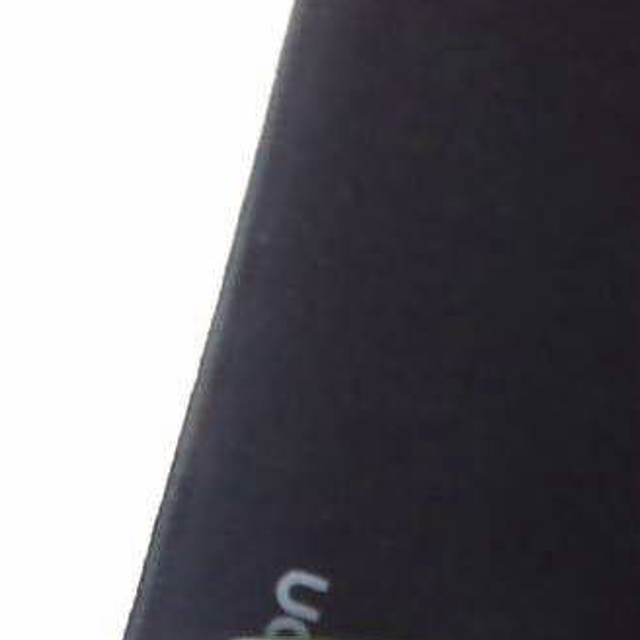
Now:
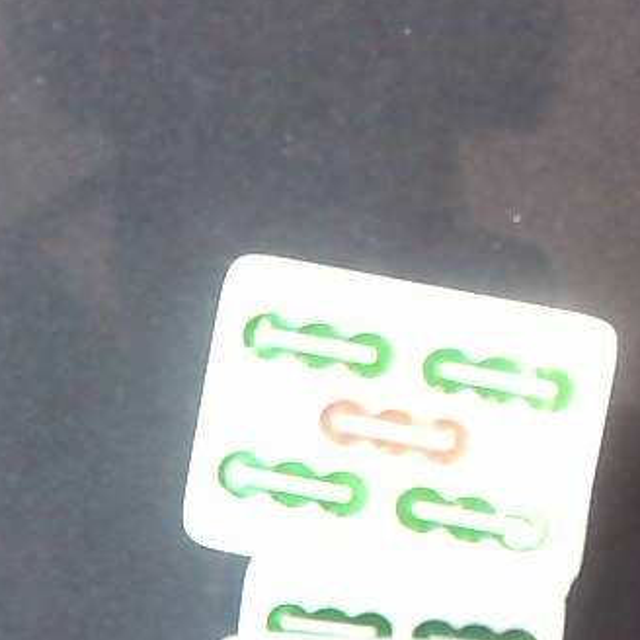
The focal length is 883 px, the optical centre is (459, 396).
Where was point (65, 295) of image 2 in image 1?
out of view
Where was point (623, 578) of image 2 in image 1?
out of view
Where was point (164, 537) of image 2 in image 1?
out of view
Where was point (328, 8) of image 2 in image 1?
out of view
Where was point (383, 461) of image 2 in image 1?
out of view
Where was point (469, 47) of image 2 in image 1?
out of view
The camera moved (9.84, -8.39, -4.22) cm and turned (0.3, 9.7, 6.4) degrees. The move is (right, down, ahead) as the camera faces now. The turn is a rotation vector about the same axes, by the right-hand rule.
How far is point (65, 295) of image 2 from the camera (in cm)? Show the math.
Match in image 1: out of view, so can't triangulate
Depth ≈ 14.4 cm
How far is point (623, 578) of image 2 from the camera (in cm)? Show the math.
Match in image 1: out of view, so can't triangulate
Depth ≈ 14.3 cm
